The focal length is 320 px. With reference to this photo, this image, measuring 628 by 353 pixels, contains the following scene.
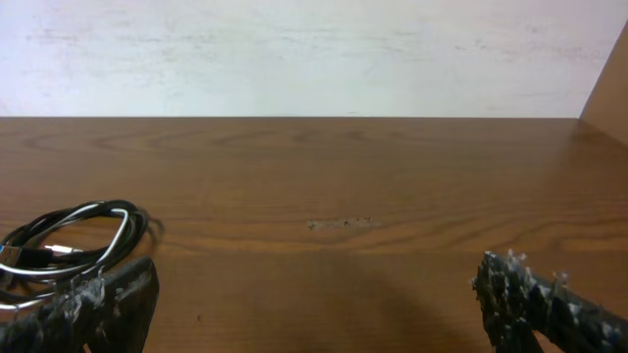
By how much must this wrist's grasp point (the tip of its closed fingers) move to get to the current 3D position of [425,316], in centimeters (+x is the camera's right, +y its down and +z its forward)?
(9.7, 8.4, 17.2)

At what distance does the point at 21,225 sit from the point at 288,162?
32.6cm

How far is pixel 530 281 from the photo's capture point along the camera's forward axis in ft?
0.234

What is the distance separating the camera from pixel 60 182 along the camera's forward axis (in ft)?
1.393

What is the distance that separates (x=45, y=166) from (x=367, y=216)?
463mm

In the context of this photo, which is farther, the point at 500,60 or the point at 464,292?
the point at 500,60

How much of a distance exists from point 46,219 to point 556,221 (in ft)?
1.885

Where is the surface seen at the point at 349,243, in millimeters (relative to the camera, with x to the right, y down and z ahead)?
(41, 72, 336)

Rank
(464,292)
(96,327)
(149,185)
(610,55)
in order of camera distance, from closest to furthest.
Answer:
(96,327), (464,292), (149,185), (610,55)

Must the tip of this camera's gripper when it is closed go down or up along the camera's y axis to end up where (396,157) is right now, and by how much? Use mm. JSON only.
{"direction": "up", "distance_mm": 62}

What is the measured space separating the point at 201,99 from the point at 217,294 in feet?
1.376

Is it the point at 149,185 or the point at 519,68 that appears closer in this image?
the point at 149,185

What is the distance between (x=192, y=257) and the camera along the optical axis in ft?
1.043

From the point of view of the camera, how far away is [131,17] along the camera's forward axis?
1.708 ft

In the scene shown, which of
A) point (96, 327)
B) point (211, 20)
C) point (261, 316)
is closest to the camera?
point (96, 327)

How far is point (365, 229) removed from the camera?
1.162 feet

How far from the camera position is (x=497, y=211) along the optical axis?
1.266 feet

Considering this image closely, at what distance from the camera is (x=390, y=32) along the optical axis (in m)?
0.549

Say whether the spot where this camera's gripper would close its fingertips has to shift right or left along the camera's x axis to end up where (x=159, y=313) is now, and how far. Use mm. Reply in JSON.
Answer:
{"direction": "left", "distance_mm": 127}

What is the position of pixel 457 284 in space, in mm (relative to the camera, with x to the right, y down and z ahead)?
(136, 102, 294)

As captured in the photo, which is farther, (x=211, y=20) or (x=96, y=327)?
(x=211, y=20)

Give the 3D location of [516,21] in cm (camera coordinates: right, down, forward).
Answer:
(35.6, -26.7, 54.6)

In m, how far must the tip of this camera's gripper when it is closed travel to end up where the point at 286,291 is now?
0.205

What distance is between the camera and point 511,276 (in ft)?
0.252

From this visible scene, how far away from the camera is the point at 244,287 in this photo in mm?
288

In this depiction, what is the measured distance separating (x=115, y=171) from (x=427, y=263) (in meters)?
0.426

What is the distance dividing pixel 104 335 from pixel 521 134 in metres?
0.662
